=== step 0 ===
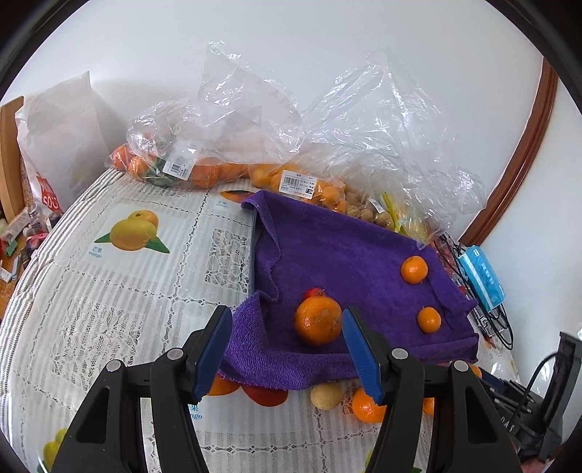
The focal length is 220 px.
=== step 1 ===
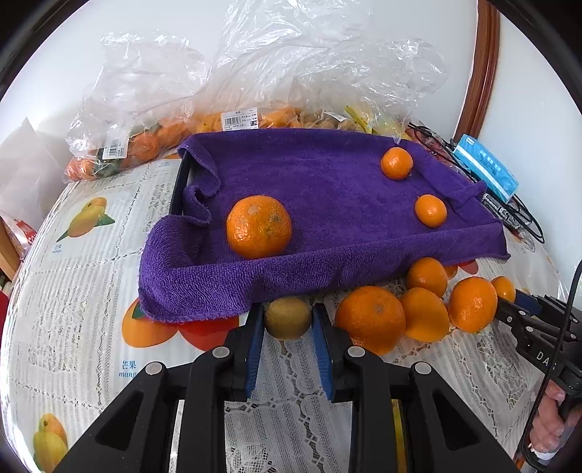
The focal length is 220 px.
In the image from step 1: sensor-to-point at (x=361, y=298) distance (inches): 4.4
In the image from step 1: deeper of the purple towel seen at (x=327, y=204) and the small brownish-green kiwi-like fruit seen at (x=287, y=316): purple towel
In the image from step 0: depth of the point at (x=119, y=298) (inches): 5.8
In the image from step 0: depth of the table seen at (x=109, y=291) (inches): 5.7
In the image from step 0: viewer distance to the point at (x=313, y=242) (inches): 11.4
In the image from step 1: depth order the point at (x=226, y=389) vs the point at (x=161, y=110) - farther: point at (x=161, y=110)
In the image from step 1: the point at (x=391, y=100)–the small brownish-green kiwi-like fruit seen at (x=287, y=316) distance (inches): 11.6
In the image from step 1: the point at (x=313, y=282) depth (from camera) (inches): 4.8
